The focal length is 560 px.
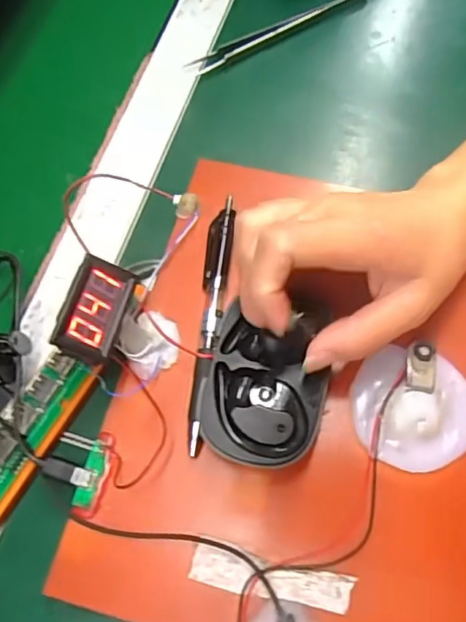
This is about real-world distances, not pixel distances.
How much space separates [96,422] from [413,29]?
34.9cm

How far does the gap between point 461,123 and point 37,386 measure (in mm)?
307

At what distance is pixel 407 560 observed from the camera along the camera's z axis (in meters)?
0.270

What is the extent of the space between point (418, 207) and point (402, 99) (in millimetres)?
145

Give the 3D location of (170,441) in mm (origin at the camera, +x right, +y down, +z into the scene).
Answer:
(-32, 66, 298)

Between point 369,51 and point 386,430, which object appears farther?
point 369,51

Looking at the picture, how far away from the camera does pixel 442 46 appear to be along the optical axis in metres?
0.388

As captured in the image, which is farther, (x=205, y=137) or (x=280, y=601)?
(x=205, y=137)

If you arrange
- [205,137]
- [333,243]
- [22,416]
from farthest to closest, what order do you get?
[205,137], [22,416], [333,243]

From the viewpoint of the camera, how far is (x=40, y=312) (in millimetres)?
344

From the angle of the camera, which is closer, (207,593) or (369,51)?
(207,593)

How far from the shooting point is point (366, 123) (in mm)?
369

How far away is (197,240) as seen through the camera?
33.5 cm

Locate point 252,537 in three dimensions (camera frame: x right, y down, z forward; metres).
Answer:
(0.010, 0.108, 0.278)

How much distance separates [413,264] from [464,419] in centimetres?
8.9

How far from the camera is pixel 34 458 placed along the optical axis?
294 millimetres

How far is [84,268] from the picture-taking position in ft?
0.902

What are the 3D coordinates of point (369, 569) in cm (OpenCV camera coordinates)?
(6.4, 12.0, 26.7)

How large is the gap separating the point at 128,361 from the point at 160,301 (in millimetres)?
39

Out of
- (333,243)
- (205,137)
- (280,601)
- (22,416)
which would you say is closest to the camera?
(333,243)

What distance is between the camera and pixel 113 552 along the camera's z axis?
280 mm

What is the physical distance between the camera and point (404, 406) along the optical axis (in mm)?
279

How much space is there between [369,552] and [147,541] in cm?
10.6
